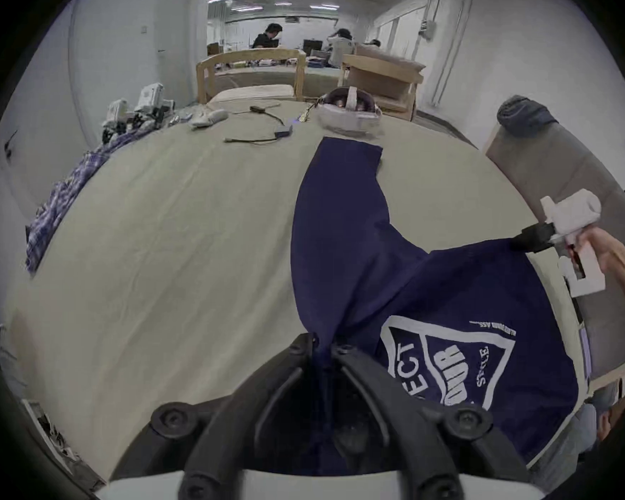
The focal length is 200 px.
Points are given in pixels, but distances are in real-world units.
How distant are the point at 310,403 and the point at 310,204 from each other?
9.60 inches

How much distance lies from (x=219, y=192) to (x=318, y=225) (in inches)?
7.07

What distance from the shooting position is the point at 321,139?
0.45 m

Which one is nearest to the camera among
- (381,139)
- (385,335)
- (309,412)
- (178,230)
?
(309,412)

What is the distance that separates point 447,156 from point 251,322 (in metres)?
0.70

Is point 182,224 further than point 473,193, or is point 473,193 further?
point 473,193

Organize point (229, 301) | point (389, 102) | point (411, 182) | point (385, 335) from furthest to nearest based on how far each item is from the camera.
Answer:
point (389, 102) > point (411, 182) > point (229, 301) > point (385, 335)

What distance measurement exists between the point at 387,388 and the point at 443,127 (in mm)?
3838

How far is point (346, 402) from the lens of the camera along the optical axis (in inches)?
2.73

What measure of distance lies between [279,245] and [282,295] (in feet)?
0.22

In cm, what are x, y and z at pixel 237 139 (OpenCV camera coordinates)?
(-18.2, -26.2, 41.8)

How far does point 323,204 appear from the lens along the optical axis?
28.1cm

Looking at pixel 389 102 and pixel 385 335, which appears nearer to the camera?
pixel 385 335

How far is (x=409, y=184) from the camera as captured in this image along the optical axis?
36.7 cm

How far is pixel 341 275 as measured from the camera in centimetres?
20.5

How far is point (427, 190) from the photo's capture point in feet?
1.20

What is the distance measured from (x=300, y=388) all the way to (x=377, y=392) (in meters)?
0.03

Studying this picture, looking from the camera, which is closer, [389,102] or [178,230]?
[178,230]

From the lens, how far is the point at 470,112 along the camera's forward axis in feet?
6.44

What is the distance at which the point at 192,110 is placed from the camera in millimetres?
623

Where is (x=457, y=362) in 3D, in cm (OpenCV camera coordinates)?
(15.9, 12.5, 16.3)

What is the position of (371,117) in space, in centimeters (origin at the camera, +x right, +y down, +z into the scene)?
(15.2, -35.5, 45.1)

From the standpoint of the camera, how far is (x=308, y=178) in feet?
1.05
